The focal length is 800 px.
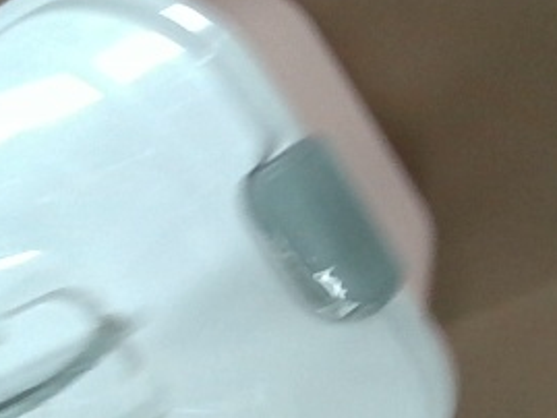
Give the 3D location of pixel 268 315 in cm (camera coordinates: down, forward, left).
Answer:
(4.0, 30.6, 0.3)

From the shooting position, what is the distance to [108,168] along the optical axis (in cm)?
29.9

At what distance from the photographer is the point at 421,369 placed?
0.296 metres

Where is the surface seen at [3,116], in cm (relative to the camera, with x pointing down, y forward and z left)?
(-3.2, 30.3, 9.5)

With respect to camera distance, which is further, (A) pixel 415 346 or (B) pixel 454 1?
(B) pixel 454 1

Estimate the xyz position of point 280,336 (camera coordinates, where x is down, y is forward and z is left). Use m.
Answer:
(0.048, 0.309, -0.001)

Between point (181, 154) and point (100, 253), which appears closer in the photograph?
point (181, 154)

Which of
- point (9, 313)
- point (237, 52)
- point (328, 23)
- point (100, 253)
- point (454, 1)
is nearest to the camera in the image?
point (237, 52)

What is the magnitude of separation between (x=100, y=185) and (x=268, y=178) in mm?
65

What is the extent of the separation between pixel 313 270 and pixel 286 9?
0.506 feet

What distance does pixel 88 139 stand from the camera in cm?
29.7

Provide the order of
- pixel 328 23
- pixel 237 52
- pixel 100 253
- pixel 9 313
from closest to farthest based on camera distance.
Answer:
pixel 237 52 < pixel 100 253 < pixel 9 313 < pixel 328 23

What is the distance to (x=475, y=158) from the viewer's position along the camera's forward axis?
16.25 inches

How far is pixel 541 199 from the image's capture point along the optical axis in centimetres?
41.1

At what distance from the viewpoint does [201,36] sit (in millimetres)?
270

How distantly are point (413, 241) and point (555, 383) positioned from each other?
15.7cm

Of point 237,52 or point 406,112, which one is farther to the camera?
point 406,112

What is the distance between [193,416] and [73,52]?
156 mm

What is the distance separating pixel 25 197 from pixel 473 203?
22.4 centimetres

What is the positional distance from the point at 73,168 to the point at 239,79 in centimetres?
7.3

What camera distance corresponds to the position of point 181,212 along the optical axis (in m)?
0.298

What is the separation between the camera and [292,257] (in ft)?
0.937

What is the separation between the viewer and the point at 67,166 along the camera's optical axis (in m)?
0.305
